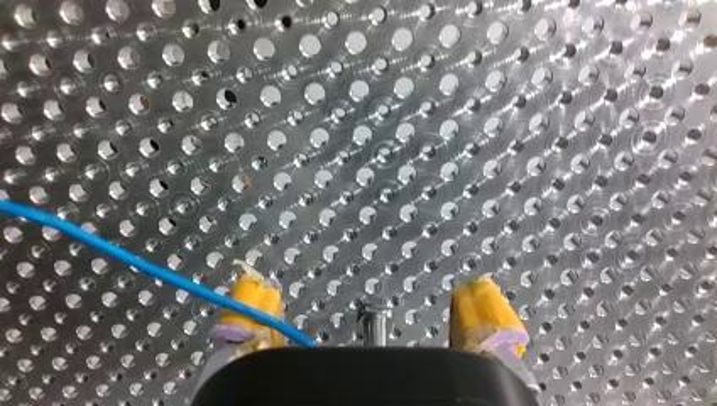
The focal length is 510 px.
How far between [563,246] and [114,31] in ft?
0.753

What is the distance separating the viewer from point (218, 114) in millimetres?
232

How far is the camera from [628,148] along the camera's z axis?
9.21 inches

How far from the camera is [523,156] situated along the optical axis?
0.775ft

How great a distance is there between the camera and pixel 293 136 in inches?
9.26

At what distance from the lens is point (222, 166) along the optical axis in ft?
0.794

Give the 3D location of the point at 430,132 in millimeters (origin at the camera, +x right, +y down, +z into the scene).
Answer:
(32, -39, 233)

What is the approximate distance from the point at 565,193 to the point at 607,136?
1.24 inches

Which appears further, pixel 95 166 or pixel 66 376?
pixel 66 376

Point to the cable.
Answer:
(127,254)

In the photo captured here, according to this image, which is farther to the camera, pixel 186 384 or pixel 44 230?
pixel 186 384

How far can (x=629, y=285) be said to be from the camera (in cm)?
26.1

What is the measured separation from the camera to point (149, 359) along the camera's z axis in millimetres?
286

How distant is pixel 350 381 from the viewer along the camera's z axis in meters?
0.081

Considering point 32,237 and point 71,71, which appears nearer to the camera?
point 71,71

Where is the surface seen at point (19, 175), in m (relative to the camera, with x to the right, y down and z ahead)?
(-0.165, -0.020, 0.247)

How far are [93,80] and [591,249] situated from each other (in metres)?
0.247

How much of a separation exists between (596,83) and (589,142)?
1.04 inches
